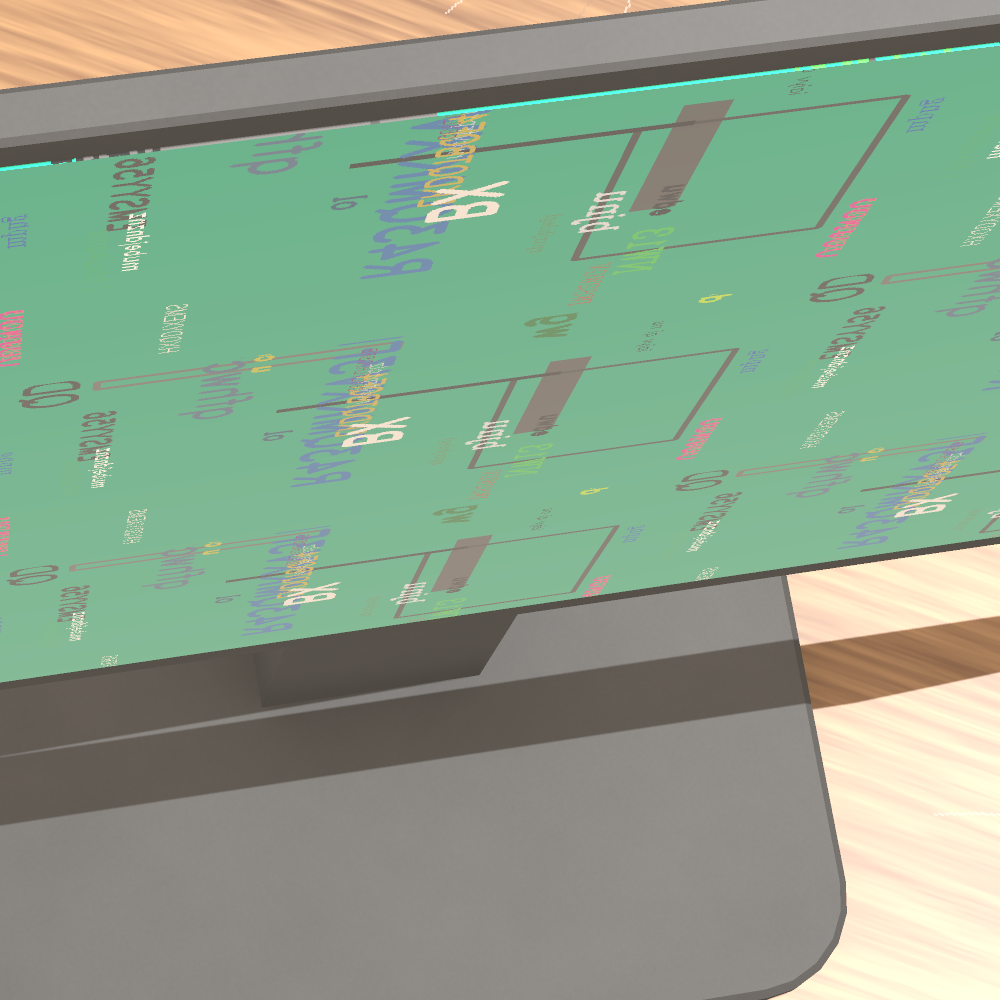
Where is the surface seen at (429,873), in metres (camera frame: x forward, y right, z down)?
(1.024, -0.017, 0.092)

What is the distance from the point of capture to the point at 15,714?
1020 mm

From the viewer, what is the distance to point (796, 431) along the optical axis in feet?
2.577

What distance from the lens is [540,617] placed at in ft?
3.422

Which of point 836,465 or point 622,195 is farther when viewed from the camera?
point 836,465

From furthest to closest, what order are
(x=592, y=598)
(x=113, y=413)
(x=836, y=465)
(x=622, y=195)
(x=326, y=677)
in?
(x=326, y=677) → (x=592, y=598) → (x=836, y=465) → (x=113, y=413) → (x=622, y=195)

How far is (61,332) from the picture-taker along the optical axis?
631 mm

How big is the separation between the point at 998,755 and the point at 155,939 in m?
0.220

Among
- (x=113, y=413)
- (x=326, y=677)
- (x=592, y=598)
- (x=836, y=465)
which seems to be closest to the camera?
(x=113, y=413)

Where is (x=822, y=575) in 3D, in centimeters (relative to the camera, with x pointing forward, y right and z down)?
(106.5, 8.3, 1.9)

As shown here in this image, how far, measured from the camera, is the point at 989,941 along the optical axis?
104.8cm

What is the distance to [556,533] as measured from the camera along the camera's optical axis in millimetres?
838

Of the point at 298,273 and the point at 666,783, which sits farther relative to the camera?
the point at 666,783

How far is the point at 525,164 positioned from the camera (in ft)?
1.930

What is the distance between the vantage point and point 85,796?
1.017m

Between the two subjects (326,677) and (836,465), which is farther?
(326,677)

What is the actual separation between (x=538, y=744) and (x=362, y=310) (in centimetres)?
39.8

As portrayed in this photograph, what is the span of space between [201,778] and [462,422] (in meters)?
0.309

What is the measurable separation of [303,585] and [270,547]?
1.63 inches

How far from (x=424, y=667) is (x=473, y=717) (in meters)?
0.027

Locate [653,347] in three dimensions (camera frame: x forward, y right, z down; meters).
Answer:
(0.704, 0.026, -0.026)

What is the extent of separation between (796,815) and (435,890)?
93 millimetres

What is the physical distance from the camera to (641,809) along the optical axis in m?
1.035
